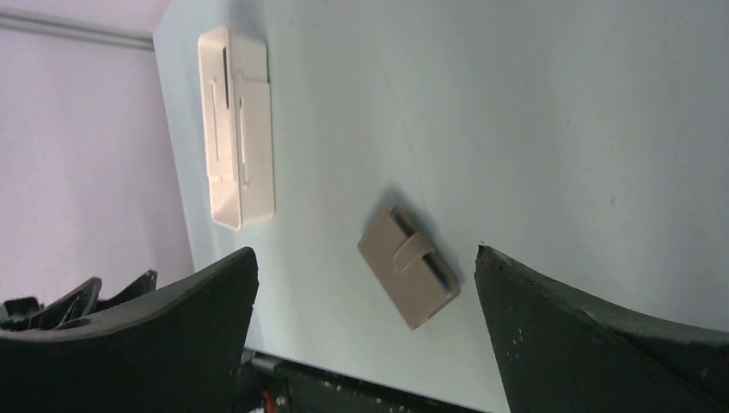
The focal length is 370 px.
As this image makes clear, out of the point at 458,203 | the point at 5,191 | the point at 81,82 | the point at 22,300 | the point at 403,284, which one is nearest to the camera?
the point at 458,203

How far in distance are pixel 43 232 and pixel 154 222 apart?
198 mm

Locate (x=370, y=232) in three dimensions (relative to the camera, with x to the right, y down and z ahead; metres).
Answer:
(0.003, 0.025, 0.383)

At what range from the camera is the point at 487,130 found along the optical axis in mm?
299

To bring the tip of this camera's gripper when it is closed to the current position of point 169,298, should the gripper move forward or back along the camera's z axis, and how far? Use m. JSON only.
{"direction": "back", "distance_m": 0.061}

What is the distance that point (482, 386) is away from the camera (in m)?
0.33

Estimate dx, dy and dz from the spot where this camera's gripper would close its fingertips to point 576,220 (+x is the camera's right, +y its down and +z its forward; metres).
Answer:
(0.149, -0.008, 0.111)

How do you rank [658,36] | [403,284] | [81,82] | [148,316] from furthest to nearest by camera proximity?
[81,82] → [403,284] → [658,36] → [148,316]

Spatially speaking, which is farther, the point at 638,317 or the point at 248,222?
the point at 248,222

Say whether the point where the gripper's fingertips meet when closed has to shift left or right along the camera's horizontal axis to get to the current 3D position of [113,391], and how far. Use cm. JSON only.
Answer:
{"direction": "left", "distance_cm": 4.4}

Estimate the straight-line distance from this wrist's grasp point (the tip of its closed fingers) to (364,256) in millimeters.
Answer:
250

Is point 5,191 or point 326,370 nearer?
point 326,370

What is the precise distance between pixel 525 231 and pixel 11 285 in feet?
2.91

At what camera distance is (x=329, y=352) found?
0.50 meters

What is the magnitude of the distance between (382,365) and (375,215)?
175 mm

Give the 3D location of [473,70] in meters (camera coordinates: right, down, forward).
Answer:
(0.087, -0.113, 0.301)

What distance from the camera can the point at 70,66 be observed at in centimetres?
78.6

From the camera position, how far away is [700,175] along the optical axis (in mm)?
210

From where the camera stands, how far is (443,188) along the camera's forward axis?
1.103ft

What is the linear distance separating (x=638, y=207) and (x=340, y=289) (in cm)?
32.6

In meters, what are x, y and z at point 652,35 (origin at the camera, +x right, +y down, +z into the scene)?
(0.170, -0.102, 0.217)

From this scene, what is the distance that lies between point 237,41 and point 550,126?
401 millimetres

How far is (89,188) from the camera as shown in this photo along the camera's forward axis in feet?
2.56

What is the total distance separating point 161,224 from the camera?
87.0 cm

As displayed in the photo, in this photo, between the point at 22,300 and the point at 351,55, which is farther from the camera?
the point at 22,300

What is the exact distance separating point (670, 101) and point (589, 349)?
0.22 metres

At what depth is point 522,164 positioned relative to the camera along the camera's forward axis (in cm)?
28.3
